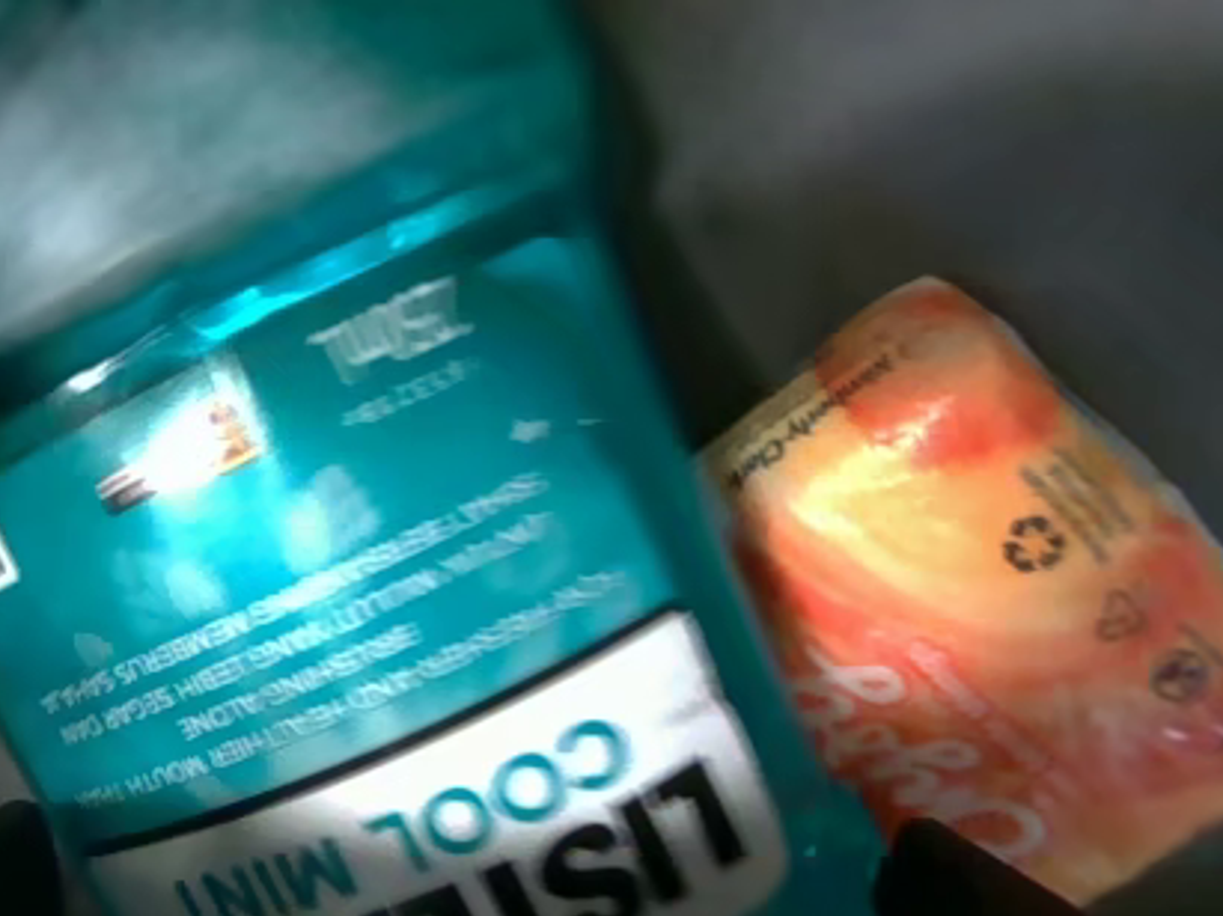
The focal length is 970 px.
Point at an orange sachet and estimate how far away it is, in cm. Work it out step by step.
Location: (1060, 682)
Endpoints: (785, 388), (1188, 838)
Size in pixels = sqrt((1188 - 785)^2 + (838 - 388)^2) = 604 px
True size: about 5.4 cm
Depth = focal length * true size / size in pixels = 970 * 5.4 / 604 = 8.7 cm
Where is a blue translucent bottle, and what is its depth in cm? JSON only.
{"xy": [135, 278], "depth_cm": 7.2}
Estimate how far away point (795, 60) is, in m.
0.093
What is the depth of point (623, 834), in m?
0.076
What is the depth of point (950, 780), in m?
0.087
